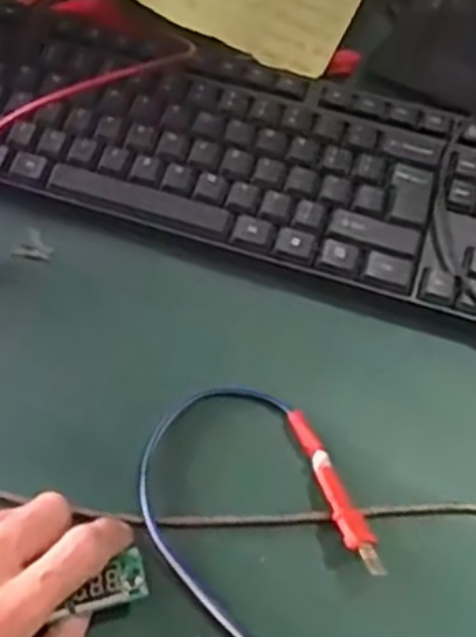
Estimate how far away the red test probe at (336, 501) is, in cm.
43.6
